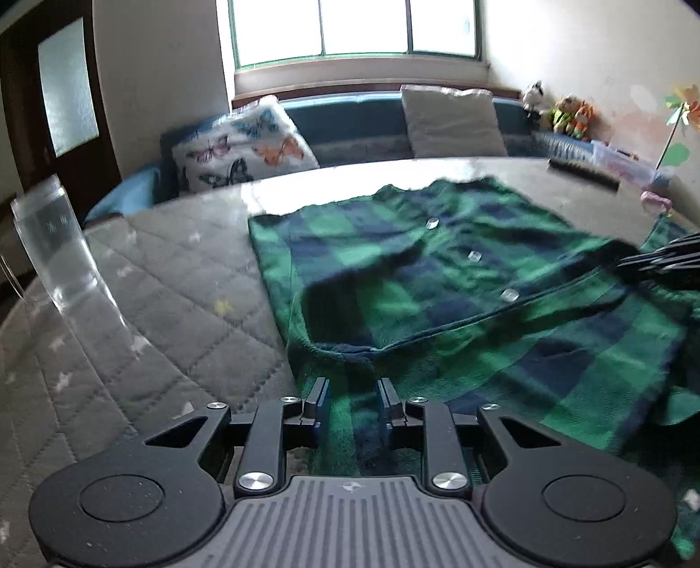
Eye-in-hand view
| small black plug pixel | Not in this picture |
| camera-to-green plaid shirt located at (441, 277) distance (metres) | 0.27 |
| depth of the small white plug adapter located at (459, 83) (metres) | Not in frame |
